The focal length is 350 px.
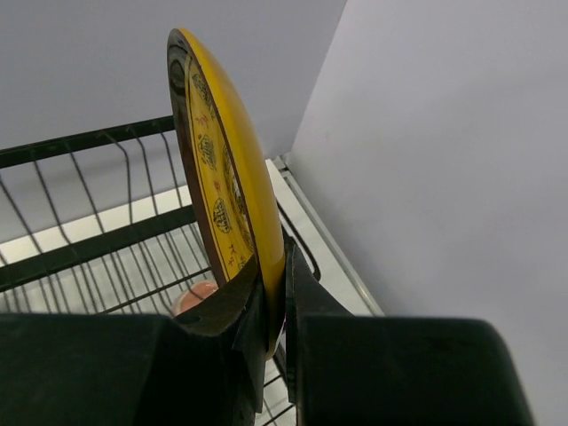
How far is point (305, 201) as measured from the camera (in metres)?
0.617

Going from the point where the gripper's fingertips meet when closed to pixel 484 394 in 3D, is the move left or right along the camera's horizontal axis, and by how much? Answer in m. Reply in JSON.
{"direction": "right", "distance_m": 0.022}

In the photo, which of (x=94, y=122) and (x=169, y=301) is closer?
(x=94, y=122)

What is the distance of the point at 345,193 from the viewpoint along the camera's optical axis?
54.9 centimetres

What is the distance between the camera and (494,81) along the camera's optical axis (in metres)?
0.310

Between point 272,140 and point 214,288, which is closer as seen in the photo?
point 214,288

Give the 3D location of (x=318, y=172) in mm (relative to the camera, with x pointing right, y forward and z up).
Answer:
(46, 594, 65)

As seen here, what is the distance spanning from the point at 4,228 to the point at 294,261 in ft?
1.548

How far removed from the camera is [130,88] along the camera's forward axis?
0.363 m

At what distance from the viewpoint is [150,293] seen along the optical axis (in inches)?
17.70

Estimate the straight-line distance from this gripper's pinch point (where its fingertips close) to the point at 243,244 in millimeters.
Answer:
40

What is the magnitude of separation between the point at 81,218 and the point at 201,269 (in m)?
0.184

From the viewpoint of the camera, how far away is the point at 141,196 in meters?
0.515

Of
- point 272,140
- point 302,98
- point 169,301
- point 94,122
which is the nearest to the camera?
point 94,122

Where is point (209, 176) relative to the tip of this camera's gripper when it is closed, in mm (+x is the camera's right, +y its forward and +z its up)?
(-42, 51, 38)

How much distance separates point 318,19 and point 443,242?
0.310 m

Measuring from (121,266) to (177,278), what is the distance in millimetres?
74

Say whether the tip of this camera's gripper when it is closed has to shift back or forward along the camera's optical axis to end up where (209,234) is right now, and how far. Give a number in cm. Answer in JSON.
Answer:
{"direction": "forward", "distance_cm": 7.5}

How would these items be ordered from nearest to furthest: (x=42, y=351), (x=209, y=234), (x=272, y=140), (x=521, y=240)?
(x=42, y=351), (x=209, y=234), (x=521, y=240), (x=272, y=140)

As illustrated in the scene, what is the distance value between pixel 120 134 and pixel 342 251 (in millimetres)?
395

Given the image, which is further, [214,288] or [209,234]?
[214,288]

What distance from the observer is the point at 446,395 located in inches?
1.16

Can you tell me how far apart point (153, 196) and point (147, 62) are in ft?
0.737

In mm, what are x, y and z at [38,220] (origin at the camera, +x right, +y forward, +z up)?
(-328, 449, -12)

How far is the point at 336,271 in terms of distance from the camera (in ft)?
1.789

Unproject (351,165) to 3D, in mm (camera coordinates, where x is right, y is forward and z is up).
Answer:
(90, 515, 67)

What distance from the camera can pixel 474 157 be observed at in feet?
1.154
